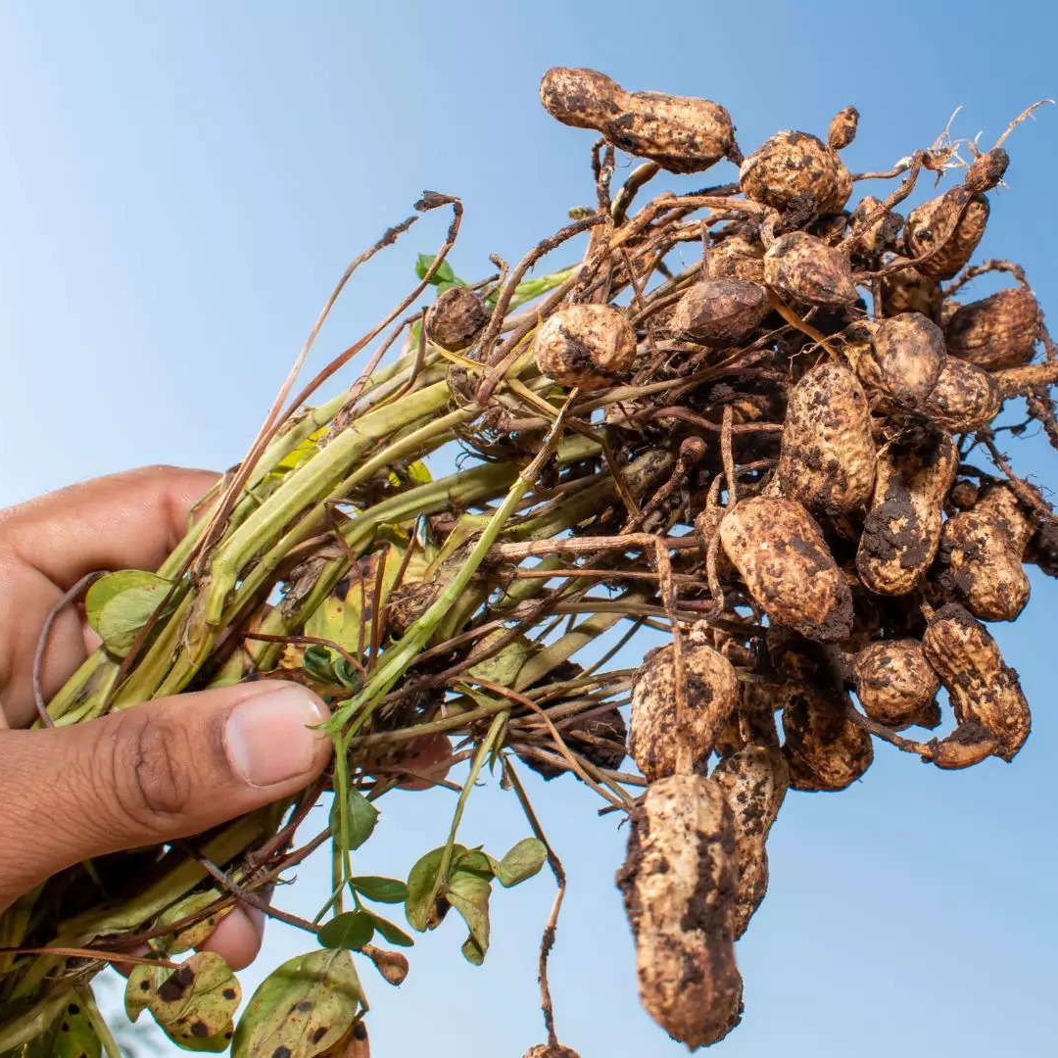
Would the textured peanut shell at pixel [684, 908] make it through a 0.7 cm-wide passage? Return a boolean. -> False
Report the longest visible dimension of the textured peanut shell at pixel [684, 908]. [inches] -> 1.7 in.
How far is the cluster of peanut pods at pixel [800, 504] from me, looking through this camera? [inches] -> That's 13.0 in.
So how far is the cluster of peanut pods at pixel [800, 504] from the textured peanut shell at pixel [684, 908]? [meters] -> Roughly 0.074 m.
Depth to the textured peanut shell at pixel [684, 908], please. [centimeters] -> Around 29.8 cm.
